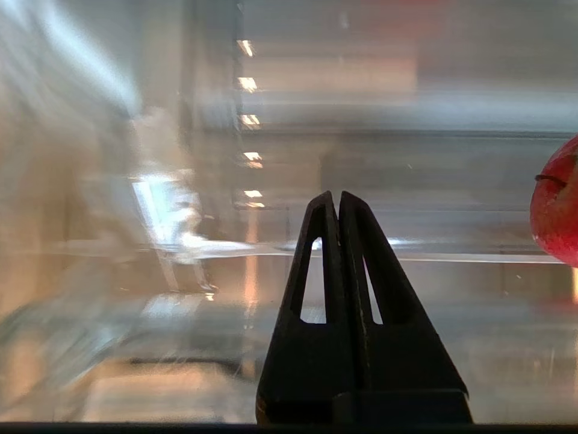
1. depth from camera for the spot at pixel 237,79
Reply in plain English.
Around 250 mm.
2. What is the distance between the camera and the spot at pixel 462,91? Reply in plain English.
Close to 268 mm.
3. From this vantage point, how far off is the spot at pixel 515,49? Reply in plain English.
252 mm or so.
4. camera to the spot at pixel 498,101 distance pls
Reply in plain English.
The spot at pixel 498,101 sits about 271 mm away.
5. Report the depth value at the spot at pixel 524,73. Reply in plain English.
Maybe 261 mm.
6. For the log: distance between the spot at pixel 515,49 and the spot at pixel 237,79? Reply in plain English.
About 184 mm, straight-line.
